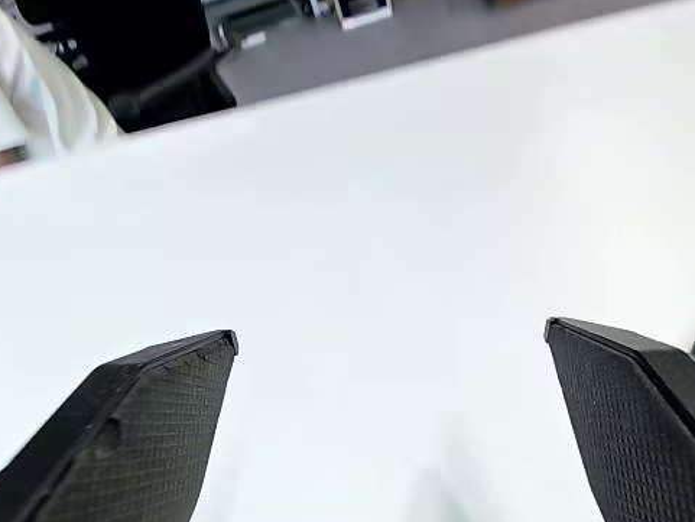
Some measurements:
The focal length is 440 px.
Which is closer: the spot at pixel column 6, row 44, the spot at pixel column 668, row 395? spot at pixel column 668, row 395
How far does the camera sit from the spot at pixel column 513, row 501? (in metres) 0.141
Can you tell if the spot at pixel column 481, row 435 is more than 0.1 m away from the camera? Reply YES or NO. YES
How far back from the lens is the spot at pixel column 610, row 488? (in metres) 0.068
Depth reading at the spot at pixel column 81, row 407? (in metres) 0.062
More than 0.14 m between the camera and the spot at pixel column 393, row 404? Reply YES or NO. YES
